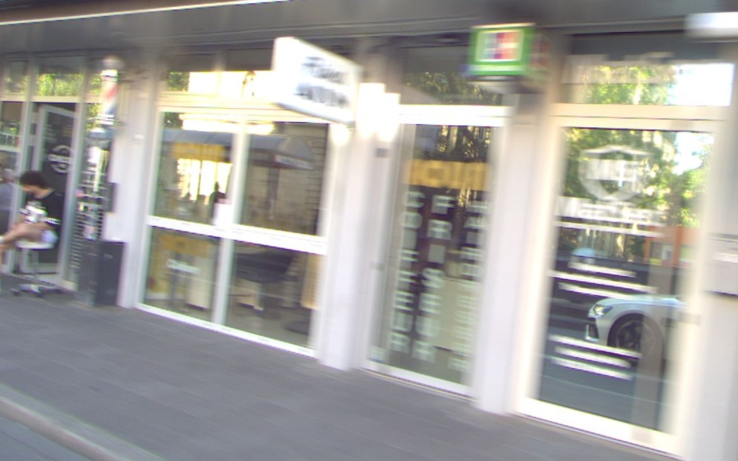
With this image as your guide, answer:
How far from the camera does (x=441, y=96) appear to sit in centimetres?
896

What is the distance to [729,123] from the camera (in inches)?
176

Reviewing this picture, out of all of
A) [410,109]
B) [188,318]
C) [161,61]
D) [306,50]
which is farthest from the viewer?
[161,61]

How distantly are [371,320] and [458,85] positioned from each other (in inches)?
107

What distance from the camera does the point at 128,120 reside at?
855cm

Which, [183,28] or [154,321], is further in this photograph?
[154,321]

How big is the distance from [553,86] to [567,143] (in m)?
0.44

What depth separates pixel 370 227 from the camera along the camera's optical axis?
638 centimetres

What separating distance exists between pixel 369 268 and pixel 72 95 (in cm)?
530

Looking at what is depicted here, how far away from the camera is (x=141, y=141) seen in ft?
27.5

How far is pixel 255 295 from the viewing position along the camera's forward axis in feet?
30.8

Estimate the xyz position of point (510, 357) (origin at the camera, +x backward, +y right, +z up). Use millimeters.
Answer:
(-5325, 1120, -963)

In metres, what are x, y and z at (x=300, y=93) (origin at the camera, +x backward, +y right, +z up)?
(-5.77, -0.54, 1.08)

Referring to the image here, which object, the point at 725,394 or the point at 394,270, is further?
the point at 394,270

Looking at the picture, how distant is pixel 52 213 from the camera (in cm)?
881

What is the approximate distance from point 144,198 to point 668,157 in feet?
19.5

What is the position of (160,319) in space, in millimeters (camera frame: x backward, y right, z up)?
(-8051, -2312, -968)

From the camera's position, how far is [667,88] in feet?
15.6

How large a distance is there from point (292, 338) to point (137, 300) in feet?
6.54

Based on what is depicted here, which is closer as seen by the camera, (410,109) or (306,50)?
(306,50)

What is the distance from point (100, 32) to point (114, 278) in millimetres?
2644

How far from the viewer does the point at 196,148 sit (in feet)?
28.7

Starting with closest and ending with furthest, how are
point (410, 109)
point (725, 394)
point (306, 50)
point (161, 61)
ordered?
point (725, 394), point (306, 50), point (410, 109), point (161, 61)
